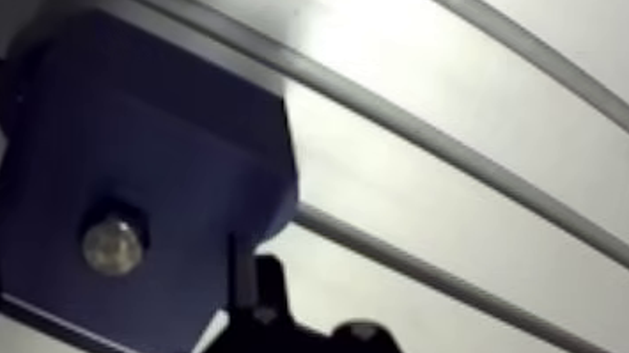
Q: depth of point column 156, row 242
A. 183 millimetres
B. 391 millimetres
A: A
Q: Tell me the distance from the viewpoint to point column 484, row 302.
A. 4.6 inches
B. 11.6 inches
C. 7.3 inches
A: B
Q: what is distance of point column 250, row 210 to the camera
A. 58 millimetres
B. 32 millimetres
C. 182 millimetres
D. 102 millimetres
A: C
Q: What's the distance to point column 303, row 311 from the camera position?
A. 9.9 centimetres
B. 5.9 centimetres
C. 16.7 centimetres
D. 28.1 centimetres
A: D
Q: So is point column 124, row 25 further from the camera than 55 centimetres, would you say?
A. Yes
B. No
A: B
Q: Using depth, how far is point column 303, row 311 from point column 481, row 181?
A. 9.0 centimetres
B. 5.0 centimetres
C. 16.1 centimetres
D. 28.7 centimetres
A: A
